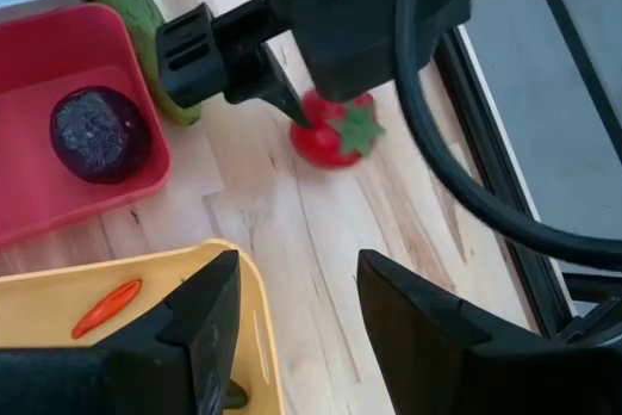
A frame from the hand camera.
Operator: After a top-bottom mirror of this image, would the small orange chili located at <110, 308> sit in the right or left half?
Robot: left
Operator: If the camera turned toward the purple plum located at <98, 134> and badly overshot, from which edge of the view would the purple plum located at <98, 134> leave, left or right?
Robot: right
Operator: Which side edge, left or right, could the small orange chili located at <110, 308> reach only after the longer sideways trip?
Robot: right
Operator: Should the operator aim the camera further left or right to push the purple plum located at <98, 134> out of the frame sooner?
Robot: right
